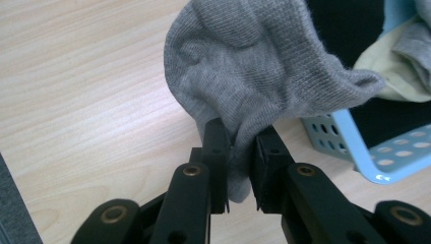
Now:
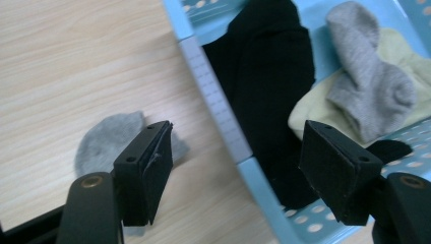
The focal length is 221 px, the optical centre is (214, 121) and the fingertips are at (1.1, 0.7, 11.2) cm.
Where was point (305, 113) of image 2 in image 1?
[369, 64]
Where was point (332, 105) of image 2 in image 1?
[399, 57]
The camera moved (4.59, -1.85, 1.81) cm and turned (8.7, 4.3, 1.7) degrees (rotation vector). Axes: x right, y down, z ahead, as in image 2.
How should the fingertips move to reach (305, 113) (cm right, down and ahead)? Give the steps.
Same point in image 1: (369, 64)
Lens distortion: small
Without the rotation = (369, 64) rotated by (-8.7, -4.3, -1.7) degrees = (341, 97)
Shift in x = 341 - 305 = 36 px
Pixels from centre = 341 - 214 = 127 px
Depth = (focal length × move right - pixels from centre × move ahead) / shift = (221 × 4.59 - 127 × 1.81) / 36 = (1014.39 - 229.87) / 36 = 784.52 / 36 = 21.8 cm
Right of the camera = (x - centre x) × depth / focal length = (305 - 214) × 21.8 / 221 = 9.0 cm
Down from the camera = (y - centre y) × depth / focal length = (113 - 121) × 21.8 / 221 = -0.8 cm
From the fingertips = (right, down, depth) - fingertips = (9.0, -0.8, 21.8) - (1.1, 0.7, 11.2) = (7.9, -1.5, 10.6) cm
Between the fingers? no
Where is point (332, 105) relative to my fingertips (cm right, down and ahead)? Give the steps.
Same point in image 1: (399, 57)
Lens distortion: small
Without the rotation = (399, 57) rotated by (-8.7, -4.3, -1.7) degrees = (366, 90)
Shift in x = 366 - 332 = 34 px
Pixels from centre = 366 - 214 = 152 px
Depth = (focal length × move right - pixels from centre × move ahead) / shift = (221 × 4.59 - 152 × 1.81) / 34 = (1014.39 - 275.12) / 34 = 739.27 / 34 = 21.7 cm
Right of the camera ≈ 11.8 cm
Down from the camera ≈ -1.6 cm
From the fingertips = (right, down, depth) - fingertips = (11.8, -1.6, 21.7) - (1.1, 0.7, 11.2) = (10.7, -2.3, 10.5) cm
Between the fingers? no
